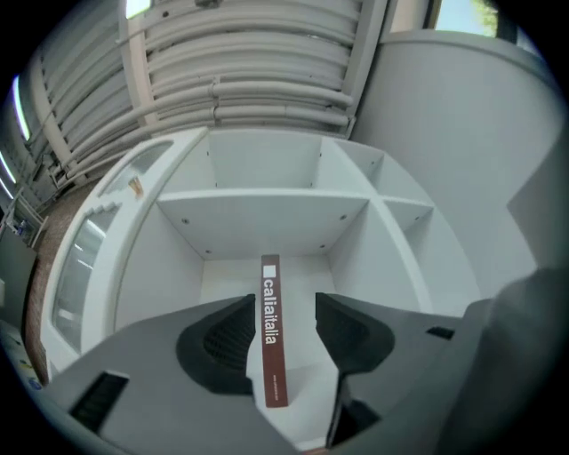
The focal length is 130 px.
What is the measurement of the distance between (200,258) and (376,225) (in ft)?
1.400

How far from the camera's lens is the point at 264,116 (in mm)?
785

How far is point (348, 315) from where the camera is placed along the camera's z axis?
0.054 metres

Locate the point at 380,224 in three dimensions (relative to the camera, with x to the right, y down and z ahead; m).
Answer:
(0.170, -0.005, 0.210)

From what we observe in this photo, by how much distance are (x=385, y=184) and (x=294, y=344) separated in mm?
642

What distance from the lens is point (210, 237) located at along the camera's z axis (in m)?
0.269

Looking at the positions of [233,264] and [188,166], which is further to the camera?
[233,264]

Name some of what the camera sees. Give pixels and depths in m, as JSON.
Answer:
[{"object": "book", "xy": [273, 347], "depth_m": 0.152}]

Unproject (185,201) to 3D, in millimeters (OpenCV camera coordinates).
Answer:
(-158, -41, 182)

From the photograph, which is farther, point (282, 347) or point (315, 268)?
point (315, 268)

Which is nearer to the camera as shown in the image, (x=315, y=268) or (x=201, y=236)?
(x=201, y=236)

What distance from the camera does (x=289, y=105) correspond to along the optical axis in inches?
31.52

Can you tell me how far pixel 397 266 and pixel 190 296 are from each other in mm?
420

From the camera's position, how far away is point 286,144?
41.4 centimetres

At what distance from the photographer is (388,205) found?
0.838 ft

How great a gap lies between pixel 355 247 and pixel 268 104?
3.608 feet

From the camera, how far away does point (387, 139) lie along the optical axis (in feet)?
2.335

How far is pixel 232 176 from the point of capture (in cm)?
47.7
